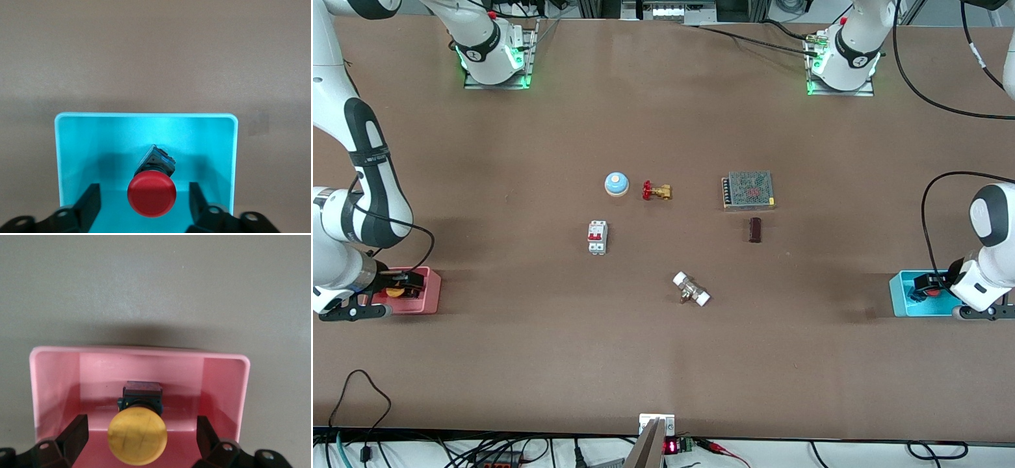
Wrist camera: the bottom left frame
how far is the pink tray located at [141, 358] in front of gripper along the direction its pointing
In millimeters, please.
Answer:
31
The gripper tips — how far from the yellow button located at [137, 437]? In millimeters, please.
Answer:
49
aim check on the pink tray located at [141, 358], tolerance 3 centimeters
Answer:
No.
